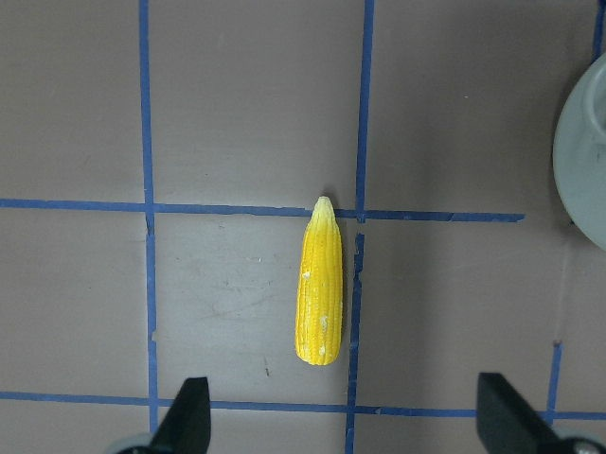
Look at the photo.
Counting only the direction the gripper points, the corn at pixel 320,283 is ahead of the jaw tips by 0.29m.
